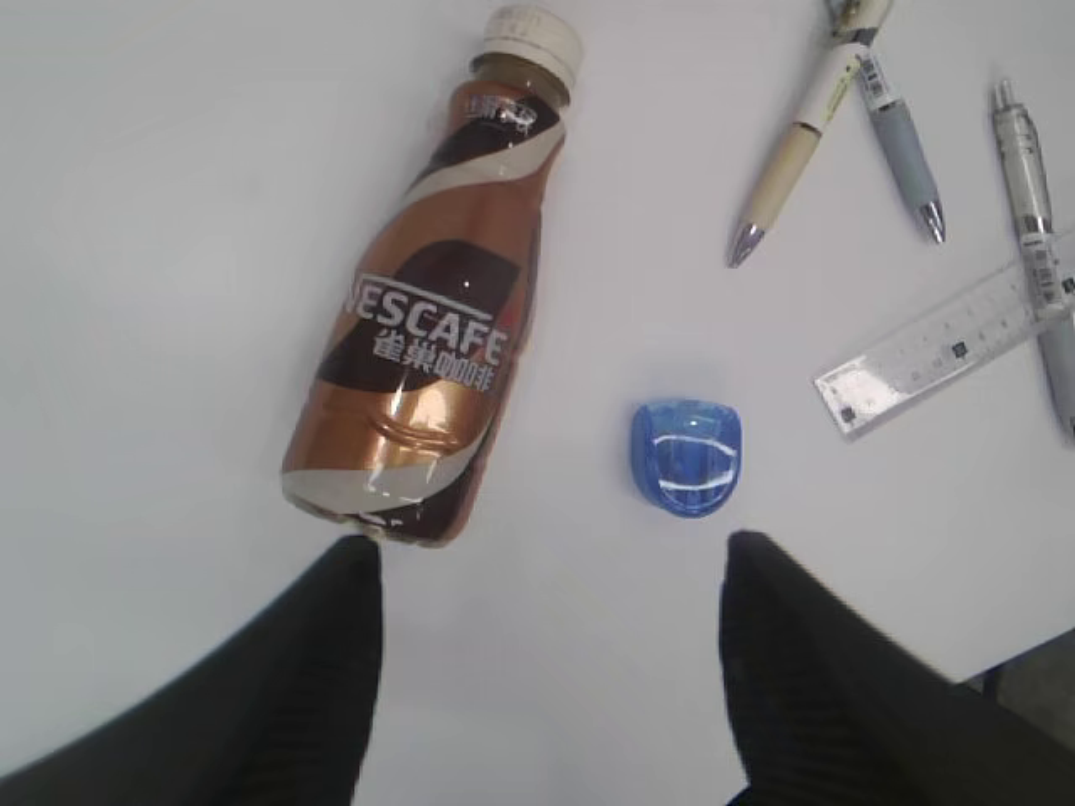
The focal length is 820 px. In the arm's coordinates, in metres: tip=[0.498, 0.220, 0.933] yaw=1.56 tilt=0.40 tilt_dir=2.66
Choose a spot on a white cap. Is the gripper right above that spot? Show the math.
White cap: at (528, 32)
Where the gripper would land: (469, 478)
Error right in the image ~ 0.017 m
Error up in the image ~ 0.132 m
Image right, in the arm's axes = (cos(yaw), sin(yaw)) = (cos(1.56), sin(1.56)) = (0.011, 1.000)
Image up, in the arm's axes = (-sin(yaw), cos(yaw)) = (-1.000, 0.011)
Move = error right * image right + error up * image up = 0.017 * (0.011, 1.000) + 0.132 * (-1.000, 0.011) = (-0.132, 0.018) m
New position = tip + move = (0.498, 0.220) + (-0.132, 0.018) = (0.366, 0.238) m
Distance to move = sqrt((-0.132)**2 + 0.018**2) = 0.133 m
Lined up (within 0.02 m)? 0.133 >= 0.02, so no
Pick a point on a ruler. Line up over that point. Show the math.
Ruler: at (991, 318)
Where the gripper would land: (469, 478)
Error right in the image ~ 0.206 m
Error up in the image ~ 0.053 m
Image right, in the arm's axes = (cos(yaw), sin(yaw)) = (cos(1.56), sin(1.56)) = (0.011, 1.000)
Image up, in the arm's axes = (-sin(yaw), cos(yaw)) = (-1.000, 0.011)
Move = error right * image right + error up * image up = 0.206 * (0.011, 1.000) + 0.053 * (-1.000, 0.011) = (-0.051, 0.207) m
New position = tip + move = (0.498, 0.220) + (-0.051, 0.207) = (0.447, 0.427) m
Distance to move = sqrt((-0.051)**2 + 0.207**2) = 0.213 m
Lined up to begin with (within 0.02 m)? 0.213 >= 0.02, so no
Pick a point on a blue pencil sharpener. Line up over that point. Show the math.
Blue pencil sharpener: at (684, 440)
Where the gripper would land: (469, 478)
Error right in the image ~ 0.077 m
Error up in the image ~ 0.007 m
Image right, in the arm's axes = (cos(yaw), sin(yaw)) = (cos(1.56), sin(1.56)) = (0.011, 1.000)
Image up, in the arm's axes = (-sin(yaw), cos(yaw)) = (-1.000, 0.011)
Move = error right * image right + error up * image up = 0.077 * (0.011, 1.000) + 0.007 * (-1.000, 0.011) = (-0.006, 0.077) m
New position = tip + move = (0.498, 0.220) + (-0.006, 0.077) = (0.492, 0.297) m
Distance to move = sqrt((-0.006)**2 + 0.077**2) = 0.077 m
Lined up to begin with (within 0.02 m)? 0.077 >= 0.02, so no
